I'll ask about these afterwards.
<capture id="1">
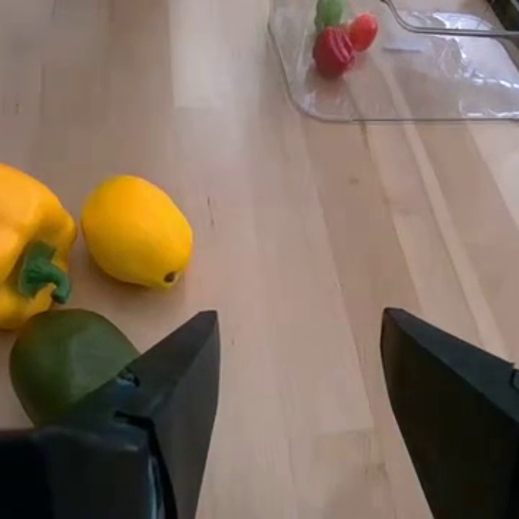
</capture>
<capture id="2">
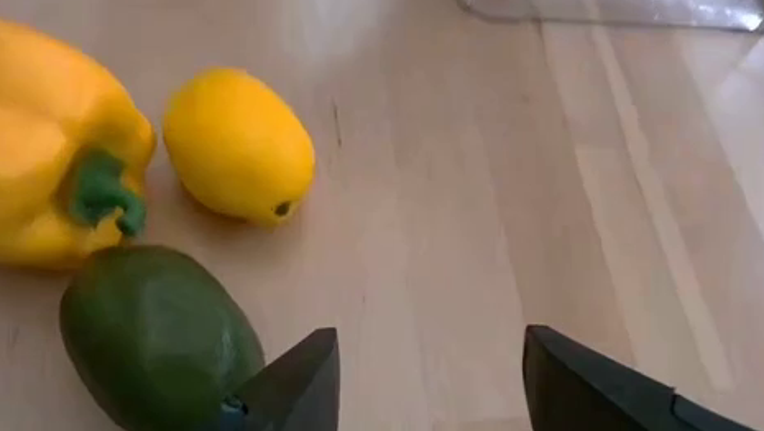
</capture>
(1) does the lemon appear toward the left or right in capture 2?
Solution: left
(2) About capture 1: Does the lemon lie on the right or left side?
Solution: left
